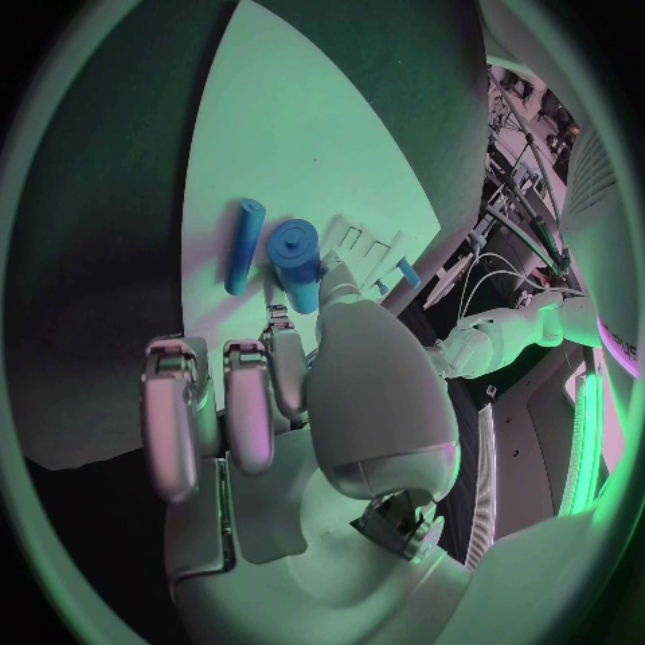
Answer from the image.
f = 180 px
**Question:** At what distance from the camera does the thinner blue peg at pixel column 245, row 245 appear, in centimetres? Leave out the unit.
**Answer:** 8.9

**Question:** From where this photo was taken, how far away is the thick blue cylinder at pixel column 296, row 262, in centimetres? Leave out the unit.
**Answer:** 10.5

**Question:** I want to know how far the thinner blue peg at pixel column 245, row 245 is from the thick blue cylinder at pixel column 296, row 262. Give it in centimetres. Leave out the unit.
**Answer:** 3.1

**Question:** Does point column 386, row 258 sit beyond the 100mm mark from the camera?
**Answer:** yes

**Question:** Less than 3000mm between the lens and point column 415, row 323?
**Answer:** yes

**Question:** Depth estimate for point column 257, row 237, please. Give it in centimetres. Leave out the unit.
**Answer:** 9.1

